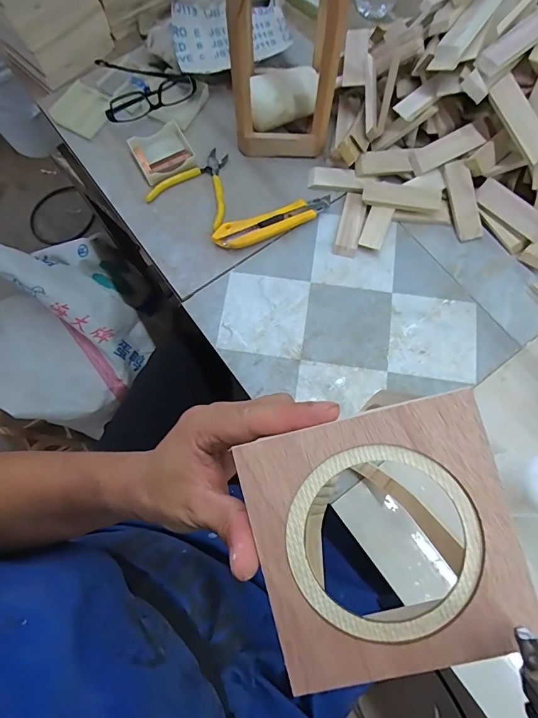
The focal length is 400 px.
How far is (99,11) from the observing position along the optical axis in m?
0.560

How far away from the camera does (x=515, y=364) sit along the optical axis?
481mm

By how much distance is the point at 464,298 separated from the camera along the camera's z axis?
0.505 m

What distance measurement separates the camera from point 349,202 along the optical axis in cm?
53.9

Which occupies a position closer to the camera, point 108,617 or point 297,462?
point 297,462

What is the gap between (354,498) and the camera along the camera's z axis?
0.436 meters

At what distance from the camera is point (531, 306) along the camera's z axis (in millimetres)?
502

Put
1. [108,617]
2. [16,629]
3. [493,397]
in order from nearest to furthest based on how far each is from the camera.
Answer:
[16,629]
[108,617]
[493,397]

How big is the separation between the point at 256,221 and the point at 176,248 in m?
0.111

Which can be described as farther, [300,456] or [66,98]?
[66,98]

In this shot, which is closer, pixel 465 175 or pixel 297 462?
pixel 297 462

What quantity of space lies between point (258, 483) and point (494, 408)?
377mm

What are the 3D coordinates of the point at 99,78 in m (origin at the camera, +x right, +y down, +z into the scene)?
(-0.242, -0.400, 0.568)

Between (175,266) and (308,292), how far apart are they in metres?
0.175

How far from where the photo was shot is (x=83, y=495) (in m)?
0.286

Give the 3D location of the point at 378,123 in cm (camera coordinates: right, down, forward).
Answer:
(14.5, -31.3, 52.9)

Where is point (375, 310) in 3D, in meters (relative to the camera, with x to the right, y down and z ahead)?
(0.134, -0.060, 0.500)

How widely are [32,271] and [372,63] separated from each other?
64.6 cm

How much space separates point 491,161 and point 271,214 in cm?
28.6

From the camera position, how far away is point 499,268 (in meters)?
0.518

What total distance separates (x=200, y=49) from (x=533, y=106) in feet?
1.439

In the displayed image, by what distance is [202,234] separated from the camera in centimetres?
52.3

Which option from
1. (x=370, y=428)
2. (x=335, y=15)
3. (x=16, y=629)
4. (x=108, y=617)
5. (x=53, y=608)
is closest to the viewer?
(x=370, y=428)
